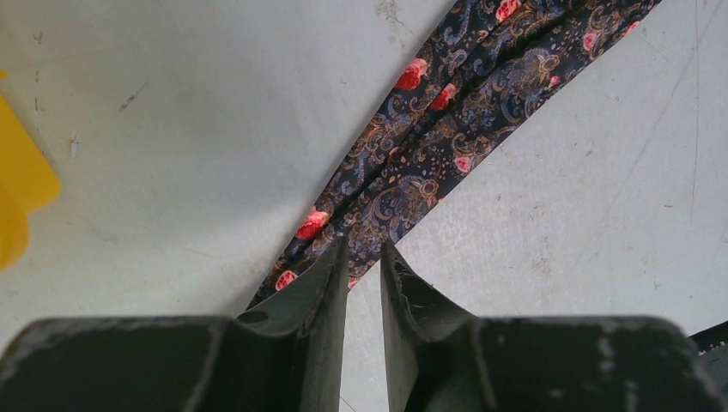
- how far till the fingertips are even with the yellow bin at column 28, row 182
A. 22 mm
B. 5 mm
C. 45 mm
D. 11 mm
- A.
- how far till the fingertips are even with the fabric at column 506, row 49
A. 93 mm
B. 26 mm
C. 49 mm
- A.
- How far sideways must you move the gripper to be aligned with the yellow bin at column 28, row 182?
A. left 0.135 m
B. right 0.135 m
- A.
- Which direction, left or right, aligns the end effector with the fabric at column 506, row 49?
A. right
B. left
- A.
